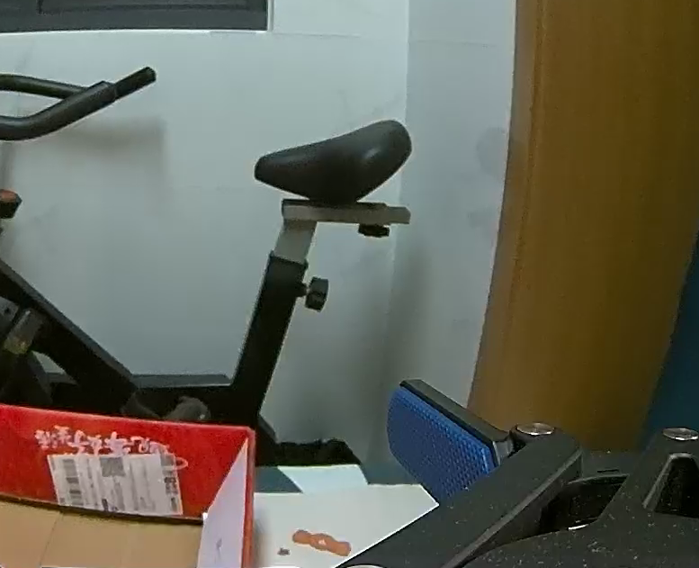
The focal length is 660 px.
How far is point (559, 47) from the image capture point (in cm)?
68.9

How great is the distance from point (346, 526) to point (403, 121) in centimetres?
85.0

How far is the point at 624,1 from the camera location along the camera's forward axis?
26.77 inches

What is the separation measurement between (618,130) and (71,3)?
3.673ft

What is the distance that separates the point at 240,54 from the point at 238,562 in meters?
0.99

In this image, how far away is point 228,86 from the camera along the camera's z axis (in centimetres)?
123.4

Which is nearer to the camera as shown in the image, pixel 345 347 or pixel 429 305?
pixel 429 305

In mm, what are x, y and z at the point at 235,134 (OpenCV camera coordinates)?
(-217, -288, 1266)

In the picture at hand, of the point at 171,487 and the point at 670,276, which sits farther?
the point at 670,276

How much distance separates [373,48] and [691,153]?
2.275 ft

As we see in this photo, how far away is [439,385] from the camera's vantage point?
3.485 ft

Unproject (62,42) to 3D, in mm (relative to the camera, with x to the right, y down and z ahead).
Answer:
(-540, -468, 1153)

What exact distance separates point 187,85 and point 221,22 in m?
0.14

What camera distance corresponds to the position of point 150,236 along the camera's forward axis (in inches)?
51.23

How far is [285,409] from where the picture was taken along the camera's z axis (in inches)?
58.46

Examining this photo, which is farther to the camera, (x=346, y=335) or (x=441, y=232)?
(x=346, y=335)

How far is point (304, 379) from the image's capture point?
1469 millimetres

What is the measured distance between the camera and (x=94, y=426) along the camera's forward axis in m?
0.60

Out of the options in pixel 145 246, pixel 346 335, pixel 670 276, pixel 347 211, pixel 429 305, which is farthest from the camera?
pixel 346 335

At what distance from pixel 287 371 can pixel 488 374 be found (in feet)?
2.24

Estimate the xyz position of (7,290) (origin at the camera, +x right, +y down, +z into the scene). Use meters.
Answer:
(-0.561, 0.017, 1.012)

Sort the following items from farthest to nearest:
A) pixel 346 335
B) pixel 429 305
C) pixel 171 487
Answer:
pixel 346 335 > pixel 429 305 > pixel 171 487

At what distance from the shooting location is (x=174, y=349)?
4.549ft
